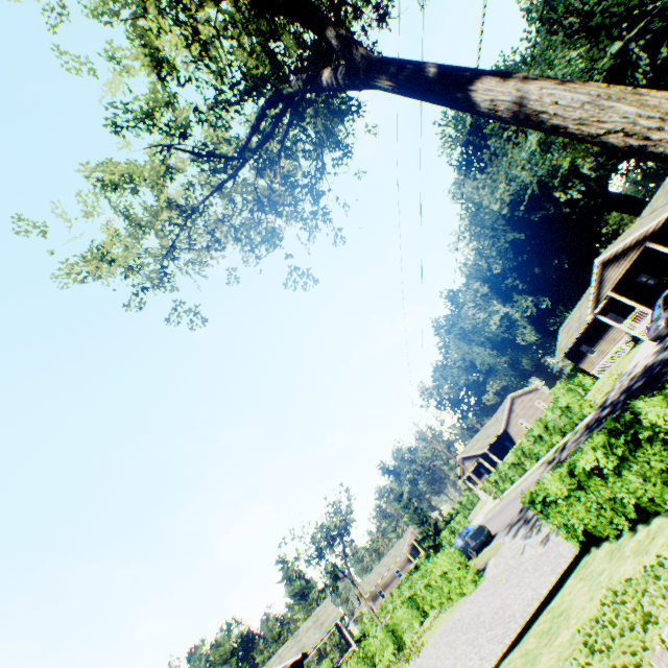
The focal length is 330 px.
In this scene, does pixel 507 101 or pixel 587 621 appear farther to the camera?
pixel 587 621

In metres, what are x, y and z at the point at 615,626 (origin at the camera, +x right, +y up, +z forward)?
(4.83, -5.03, 5.74)

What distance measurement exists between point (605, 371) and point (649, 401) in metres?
40.5

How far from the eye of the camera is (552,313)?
56.3 metres

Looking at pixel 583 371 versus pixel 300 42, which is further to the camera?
pixel 583 371

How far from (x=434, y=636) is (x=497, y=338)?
68056mm

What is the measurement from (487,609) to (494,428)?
40.6m

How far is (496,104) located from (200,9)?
4741mm

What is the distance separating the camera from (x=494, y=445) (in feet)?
165

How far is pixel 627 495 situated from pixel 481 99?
347 inches

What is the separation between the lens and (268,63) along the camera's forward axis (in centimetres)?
1132

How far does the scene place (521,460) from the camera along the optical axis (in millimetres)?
33375

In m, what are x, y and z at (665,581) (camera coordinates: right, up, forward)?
(5.71, -4.27, 5.75)

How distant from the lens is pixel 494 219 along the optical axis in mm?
50531

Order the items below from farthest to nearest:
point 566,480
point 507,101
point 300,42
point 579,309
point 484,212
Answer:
point 484,212 → point 579,309 → point 566,480 → point 300,42 → point 507,101

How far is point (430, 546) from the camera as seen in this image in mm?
55125

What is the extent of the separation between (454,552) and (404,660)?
5.42 m

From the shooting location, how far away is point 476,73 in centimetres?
456

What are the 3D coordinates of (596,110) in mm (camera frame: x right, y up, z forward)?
(2852, 2433, 3629)

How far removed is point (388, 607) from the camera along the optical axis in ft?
107

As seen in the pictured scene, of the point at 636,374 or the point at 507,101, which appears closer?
the point at 507,101

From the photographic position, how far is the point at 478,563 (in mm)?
20797

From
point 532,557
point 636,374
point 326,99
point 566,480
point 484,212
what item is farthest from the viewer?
point 484,212
